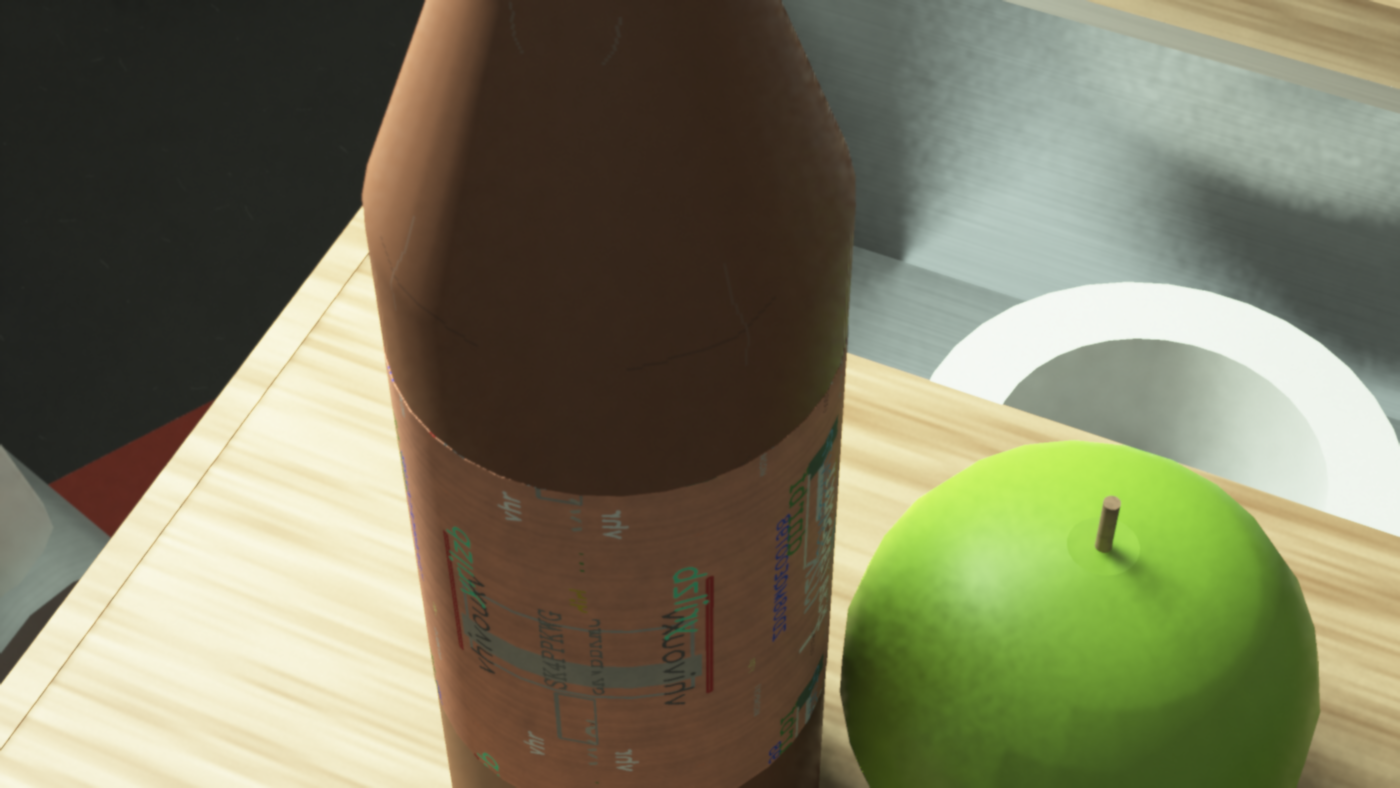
What distance is the spot at pixel (1048, 365) from the camera at (millimeters)? Answer in a sentence.
Answer: From the viewpoint of this photo, the spot at pixel (1048, 365) is 572 millimeters away.
distance camera the spot at pixel (1172, 675)
Answer in millimeters. Answer in a sentence.
Answer: The spot at pixel (1172, 675) appears at a camera distance of 342 millimeters.
Which of the spot at pixel (1396, 143) and the spot at pixel (1129, 464) is at the front, depth-wise? Answer in a sentence.
Answer: Weighing the spot at pixel (1396, 143) against the spot at pixel (1129, 464) for camera distance, the nearer is the spot at pixel (1129, 464).
